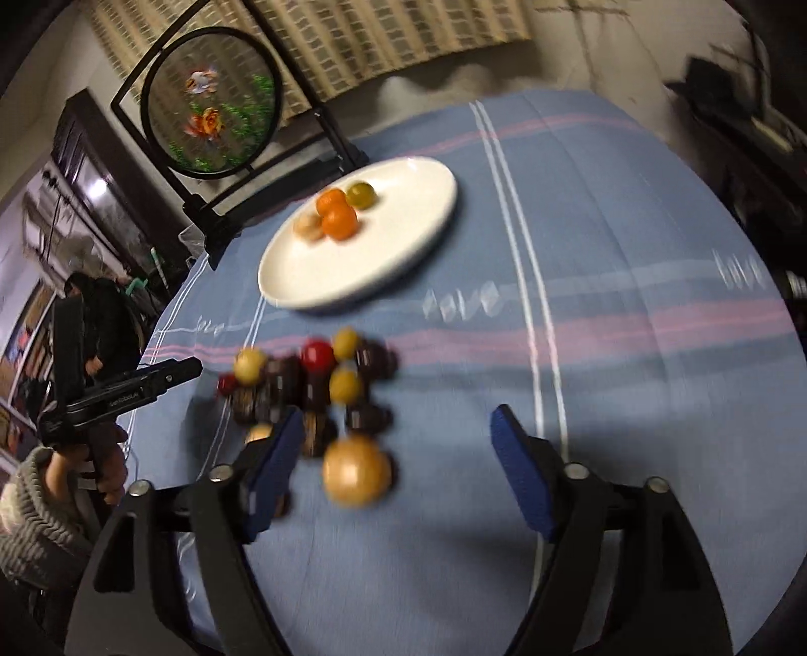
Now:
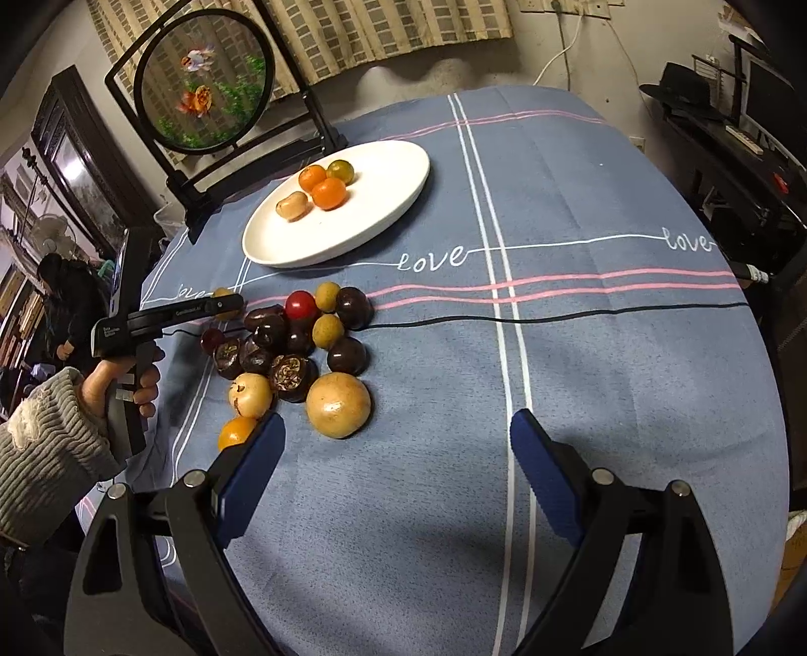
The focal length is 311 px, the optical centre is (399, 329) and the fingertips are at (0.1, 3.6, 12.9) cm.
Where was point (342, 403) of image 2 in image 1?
[359, 475]
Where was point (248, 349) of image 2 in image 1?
[263, 401]
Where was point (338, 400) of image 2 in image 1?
[355, 472]
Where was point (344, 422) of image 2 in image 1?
[362, 495]
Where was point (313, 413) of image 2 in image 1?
[330, 482]
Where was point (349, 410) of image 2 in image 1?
[367, 483]
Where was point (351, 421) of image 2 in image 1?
[370, 494]
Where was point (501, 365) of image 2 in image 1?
[536, 429]
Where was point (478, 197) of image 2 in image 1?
[511, 221]
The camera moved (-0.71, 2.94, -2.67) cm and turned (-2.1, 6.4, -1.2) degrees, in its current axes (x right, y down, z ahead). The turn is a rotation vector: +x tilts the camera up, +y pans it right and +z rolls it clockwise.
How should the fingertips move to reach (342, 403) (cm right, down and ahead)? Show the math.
In image 1: (359, 475)
Lens distortion: too large to triangulate
Depth by eye ~ 19.5 cm
Right of the camera ~ -3.8 cm
Down from the camera ~ 4.8 cm
From the fingertips = (right, down, depth) - fingertips = (-3.8, 4.8, 19.5) - (0.1, 3.6, 12.9) = (-3.9, 1.2, 6.6) cm
If I closed now, would that point be between the fingertips? no
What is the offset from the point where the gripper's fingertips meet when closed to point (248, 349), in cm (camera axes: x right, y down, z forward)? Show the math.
In image 1: (263, 401)
Lens distortion: too large to triangulate
Depth by eye ~ 26.0 cm
Right of the camera ~ -13.8 cm
Down from the camera ~ 1.9 cm
From the fingertips = (right, down, depth) - fingertips = (-13.8, 1.9, 26.0) - (0.1, 3.6, 12.9) = (-13.9, -1.7, 13.1) cm
If I closed now, would that point be between the fingertips? no
